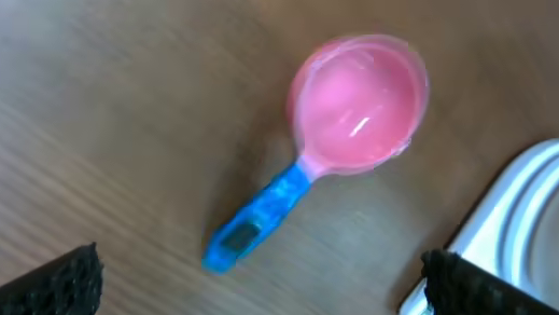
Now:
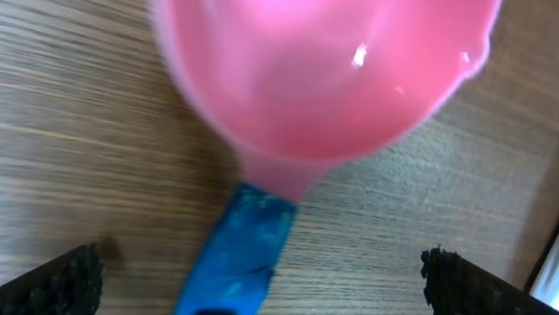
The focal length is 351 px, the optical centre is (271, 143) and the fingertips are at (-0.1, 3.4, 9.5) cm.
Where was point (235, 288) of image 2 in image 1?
[264, 217]
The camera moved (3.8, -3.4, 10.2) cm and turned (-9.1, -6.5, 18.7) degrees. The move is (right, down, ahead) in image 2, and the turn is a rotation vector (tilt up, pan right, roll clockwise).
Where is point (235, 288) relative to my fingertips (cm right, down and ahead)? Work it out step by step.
Same point in image 1: (264, 217)
Lens distortion: small
Corrected for the turn = (264, 217) rotated by (9.1, 6.5, -18.7) degrees = (318, 153)
Parallax in y = 153 − 288 = -135 px
Pixels from centre = 153 − 143 = 10 px
Depth = (focal length × move down − pixels from centre × move ahead) / parallax = (351 × (-3.4) − 10 × 10.2) / (-135) = (-1193.4 − 102) / (-135) = -1295.4 / (-135) = 9.6 cm
Right of the camera = (x − centre x) × depth / focal length = (235 − 271) × 9.6 / 351 = -1.0 cm
Down from the camera = (y − centre y) × depth / focal length = (288 − 143) × 9.6 / 351 = 4.0 cm
From the fingertips = (right, down, depth) − fingertips = (-1.0, 4.0, 9.6) − (-0.1, 3.4, 9.5) = (-0.9, 0.6, 0.1) cm
Is that point where the fingertips would close? yes
